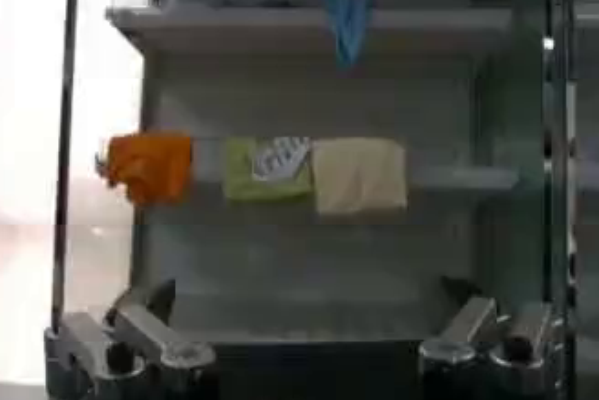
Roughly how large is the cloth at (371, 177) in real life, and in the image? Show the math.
Actual span ≈ 18.4 cm
Endpoints: (315, 177), (404, 177)
Span in the image = 404 - 315 = 89 px
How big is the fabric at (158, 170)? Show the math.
Actual span ≈ 18.7 cm
Endpoints: (105, 170), (190, 170)
Span in the image = 190 - 105 = 85 px
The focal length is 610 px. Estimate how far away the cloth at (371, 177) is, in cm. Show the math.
Depth = focal length × actual span / span in the image = 610 × 18.4 / 89 = 126.1 cm
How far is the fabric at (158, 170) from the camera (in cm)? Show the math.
Depth = focal length × actual span / span in the image = 610 × 18.7 / 85 = 134.2 cm
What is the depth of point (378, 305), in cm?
157.4
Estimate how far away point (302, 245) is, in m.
1.63
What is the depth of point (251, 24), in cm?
136.1
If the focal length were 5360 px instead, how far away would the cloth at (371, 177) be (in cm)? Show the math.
Depth = focal length × actual span / span in the image = 5360 × 18.4 / 89 = 1108.1 cm
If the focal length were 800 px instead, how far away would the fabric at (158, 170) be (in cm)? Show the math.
Depth = focal length × actual span / span in the image = 800 × 18.7 / 85 = 176.0 cm
